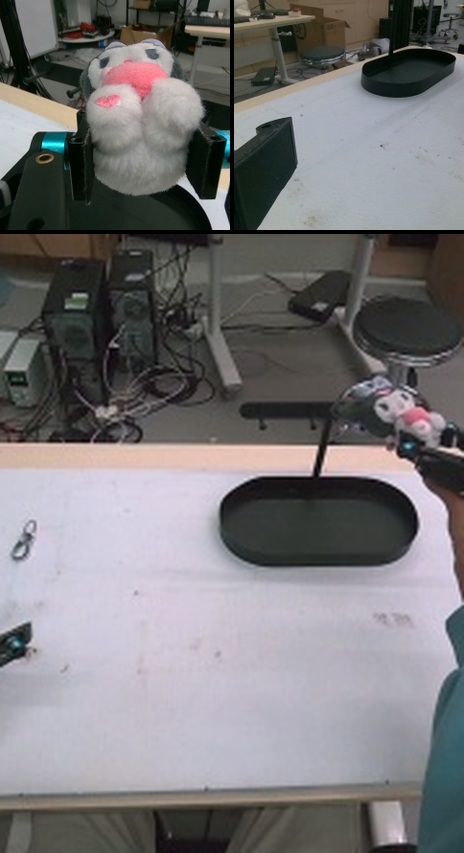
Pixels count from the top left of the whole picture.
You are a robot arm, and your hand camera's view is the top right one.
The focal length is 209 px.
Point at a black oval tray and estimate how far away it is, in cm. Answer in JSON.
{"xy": [408, 72], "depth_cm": 52.9}
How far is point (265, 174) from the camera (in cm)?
6.6
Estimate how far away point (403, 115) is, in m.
0.353
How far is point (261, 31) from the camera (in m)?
1.830
